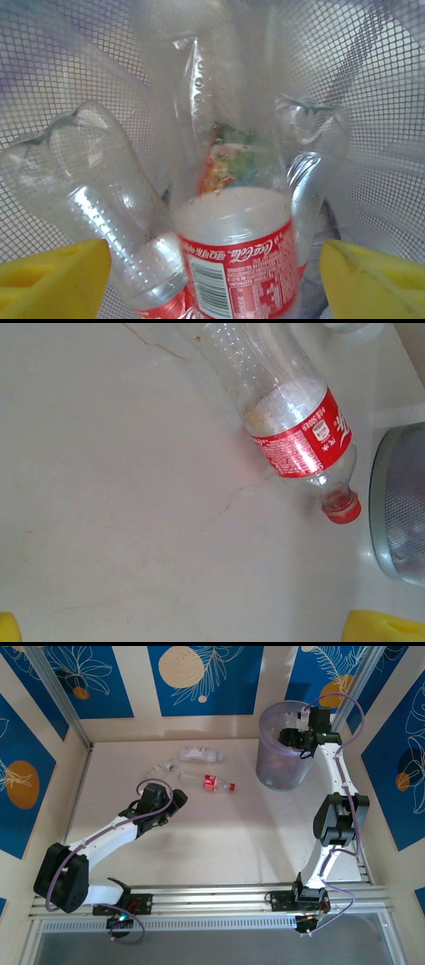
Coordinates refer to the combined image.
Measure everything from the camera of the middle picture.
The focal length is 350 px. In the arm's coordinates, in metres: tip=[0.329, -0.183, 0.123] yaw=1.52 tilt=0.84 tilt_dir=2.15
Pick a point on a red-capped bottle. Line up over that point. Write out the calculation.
Red-capped bottle: at (281, 412)
Going straight down, the gripper lands at: (39, 572)
Gap right in the image ~ 0.139 m
Gap up in the image ~ 0.091 m
Image right, in the arm's axes = (cos(yaw), sin(yaw)) = (cos(1.52), sin(1.52)) = (0.051, 0.999)
Image up, in the arm's axes = (-sin(yaw), cos(yaw)) = (-0.999, 0.051)
Move = gap right * image right + gap up * image up = 0.139 * (0.051, 0.999) + 0.091 * (-0.999, 0.051) = (-0.084, 0.144) m
Target = tip + move = (0.329, -0.183) + (-0.084, 0.144) = (0.245, -0.039) m
Length of the move = sqrt((-0.084)**2 + 0.144**2) = 0.167 m
Lined up before moving (within 0.02 m)? 0.167 >= 0.02, so no
